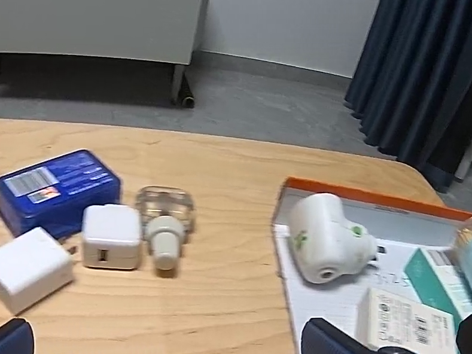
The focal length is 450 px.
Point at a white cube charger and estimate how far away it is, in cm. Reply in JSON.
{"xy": [26, 269], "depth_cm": 26.5}
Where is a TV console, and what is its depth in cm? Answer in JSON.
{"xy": [82, 11], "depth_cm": 105.9}
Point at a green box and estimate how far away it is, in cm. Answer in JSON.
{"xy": [441, 280], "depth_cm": 31.2}
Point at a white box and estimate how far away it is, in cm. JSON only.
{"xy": [405, 322], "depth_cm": 27.9}
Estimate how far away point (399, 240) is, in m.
0.384
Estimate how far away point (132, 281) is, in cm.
31.2
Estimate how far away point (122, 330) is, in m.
0.279
